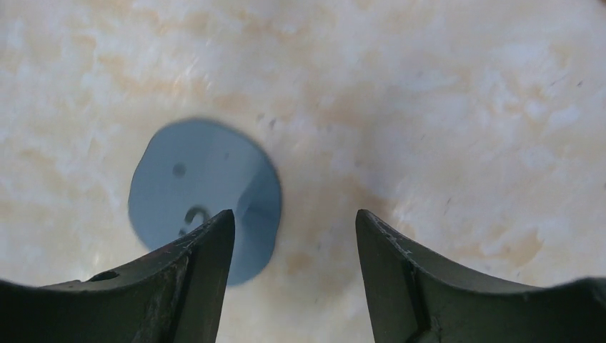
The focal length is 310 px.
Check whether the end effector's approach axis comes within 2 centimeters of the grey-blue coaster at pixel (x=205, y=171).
No
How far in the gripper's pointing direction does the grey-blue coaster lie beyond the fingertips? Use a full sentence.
The forward distance from the fingertips along the gripper's axis to the grey-blue coaster is 2.4 centimeters.
